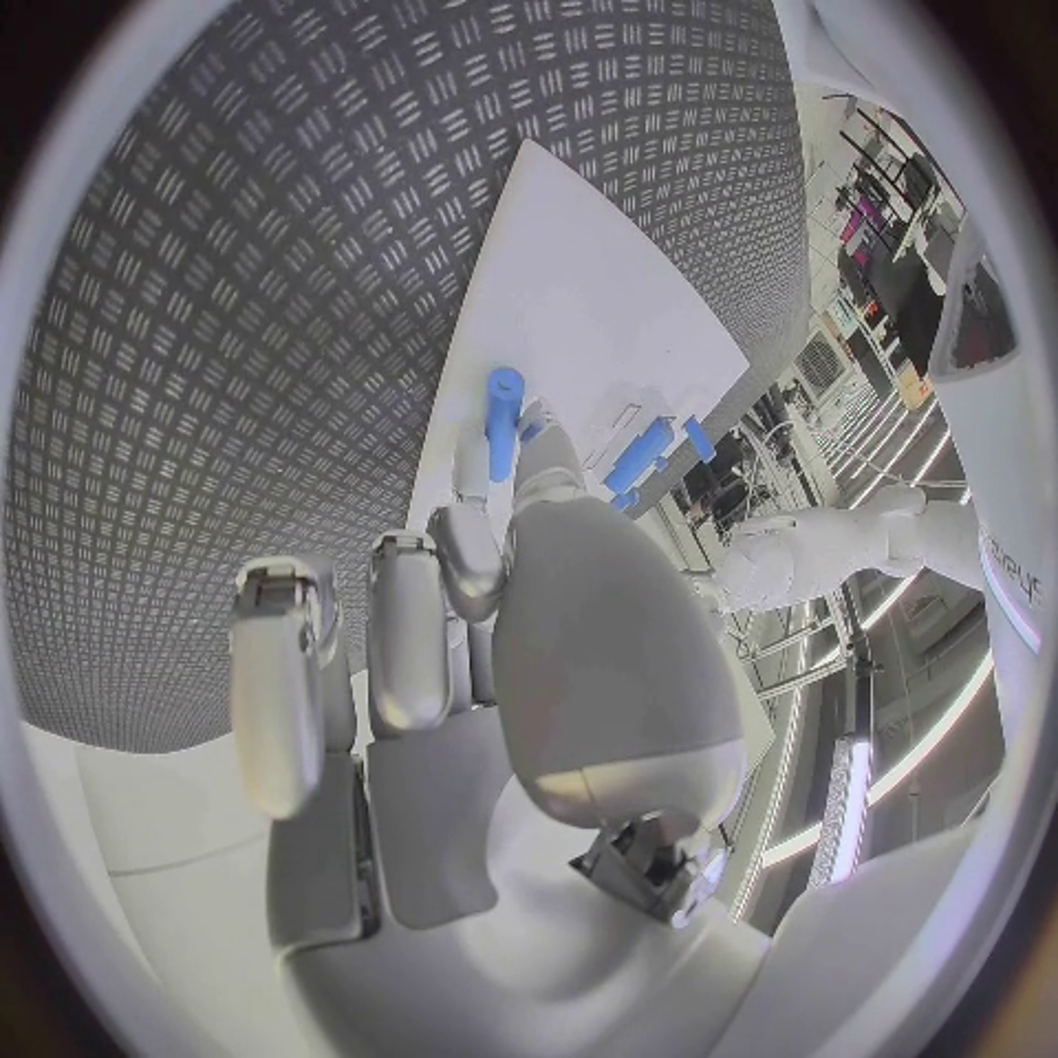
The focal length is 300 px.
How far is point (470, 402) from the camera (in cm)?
12.1
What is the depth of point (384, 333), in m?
0.079
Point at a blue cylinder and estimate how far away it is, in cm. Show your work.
Position in the image: (660, 435)
Opposite edges: (609, 488), (669, 424)
Apparent span = √((669 − 609)² + (488 − 424)²) = 88 px
Physical span ≈ 6.3 cm
Depth = focal length × physical span / apparent span = 300 × 6.3 / 88 = 21.5 cm
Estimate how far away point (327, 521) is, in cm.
12.5
